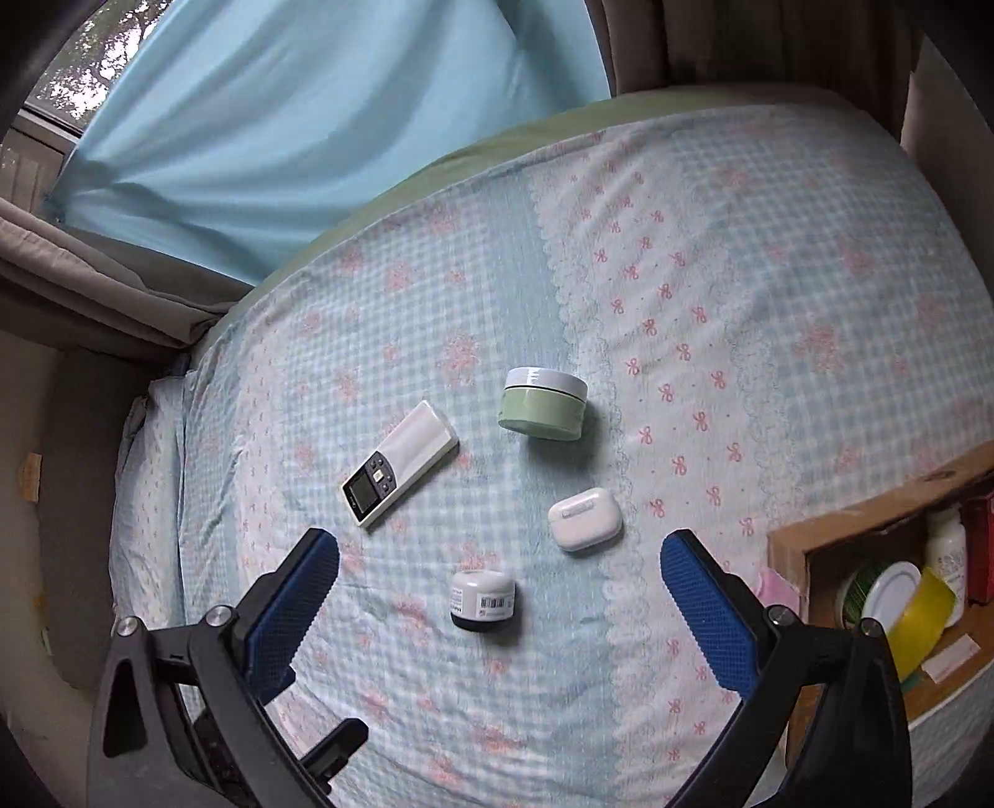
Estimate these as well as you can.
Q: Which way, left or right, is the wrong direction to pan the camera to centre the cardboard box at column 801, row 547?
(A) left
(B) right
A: (A) left
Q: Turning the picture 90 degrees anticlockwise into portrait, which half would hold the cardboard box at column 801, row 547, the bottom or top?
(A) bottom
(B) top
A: (B) top
